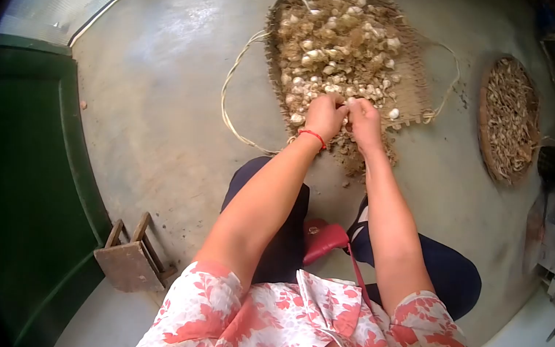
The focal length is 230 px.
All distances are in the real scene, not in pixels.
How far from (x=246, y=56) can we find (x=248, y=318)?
1.899 feet

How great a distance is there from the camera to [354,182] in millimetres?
631

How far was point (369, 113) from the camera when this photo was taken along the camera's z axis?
399 millimetres

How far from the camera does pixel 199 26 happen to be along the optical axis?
1.736 ft

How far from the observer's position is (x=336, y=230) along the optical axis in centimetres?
46.0

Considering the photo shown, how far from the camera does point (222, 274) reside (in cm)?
22.5

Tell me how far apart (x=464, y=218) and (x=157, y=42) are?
1.308 metres

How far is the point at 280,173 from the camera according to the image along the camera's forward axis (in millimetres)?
326

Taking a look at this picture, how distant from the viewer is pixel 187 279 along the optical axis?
209mm

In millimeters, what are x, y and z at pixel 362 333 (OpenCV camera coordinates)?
(90, 183, 195)

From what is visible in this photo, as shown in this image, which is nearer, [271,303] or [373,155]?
[271,303]

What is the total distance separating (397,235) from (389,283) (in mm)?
85

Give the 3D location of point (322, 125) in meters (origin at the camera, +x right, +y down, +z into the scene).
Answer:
(0.075, -0.080, 0.368)

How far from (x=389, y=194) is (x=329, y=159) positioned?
279 millimetres

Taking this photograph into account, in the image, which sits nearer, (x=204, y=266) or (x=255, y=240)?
(x=204, y=266)

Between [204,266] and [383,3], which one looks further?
[383,3]

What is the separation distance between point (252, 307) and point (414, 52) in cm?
65.3

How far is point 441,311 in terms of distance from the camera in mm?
184

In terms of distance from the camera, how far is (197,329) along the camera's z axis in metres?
0.157

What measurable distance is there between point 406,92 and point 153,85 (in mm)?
747

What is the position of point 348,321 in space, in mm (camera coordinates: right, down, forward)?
(75, 171, 208)

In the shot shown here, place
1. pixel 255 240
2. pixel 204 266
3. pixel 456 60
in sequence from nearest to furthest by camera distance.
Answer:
pixel 204 266 → pixel 255 240 → pixel 456 60

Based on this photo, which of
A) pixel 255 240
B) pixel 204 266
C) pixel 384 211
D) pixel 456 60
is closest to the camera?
pixel 204 266
